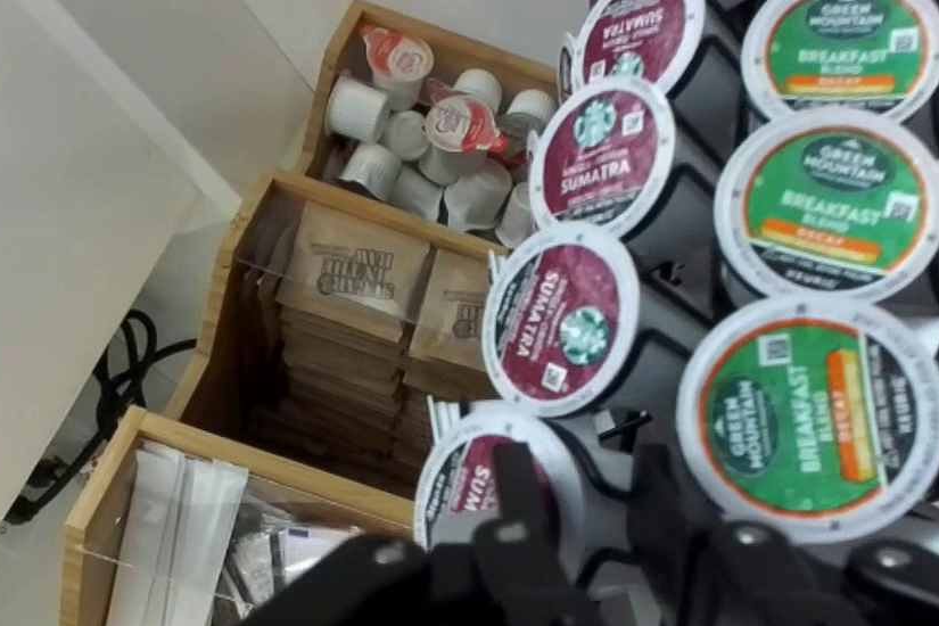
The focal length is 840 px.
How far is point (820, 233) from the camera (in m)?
0.168
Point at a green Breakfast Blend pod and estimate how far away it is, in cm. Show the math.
Position in the image: (813, 428)
Edge pixels: (805, 297), (819, 544)
Size in pixels = sqrt((819 - 805)**2 + (544 - 297)**2) = 247 px
Physical size ~ 4.6 cm
Depth = focal length * physical size / size in pixels = 840 * 4.6 / 247 = 15.6 cm
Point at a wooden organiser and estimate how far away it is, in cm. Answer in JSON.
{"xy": [459, 52], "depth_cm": 46.0}
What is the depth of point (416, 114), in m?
0.473
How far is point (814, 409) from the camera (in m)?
0.154
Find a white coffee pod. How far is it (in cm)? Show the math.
Position in the image: (357, 109)
Edge pixels: (328, 101), (387, 119)
Size in pixels = sqrt((387 - 328)**2 + (119 - 101)**2) = 62 px
Physical size ~ 3.3 cm
Depth = focal length * physical size / size in pixels = 840 * 3.3 / 62 = 44.7 cm
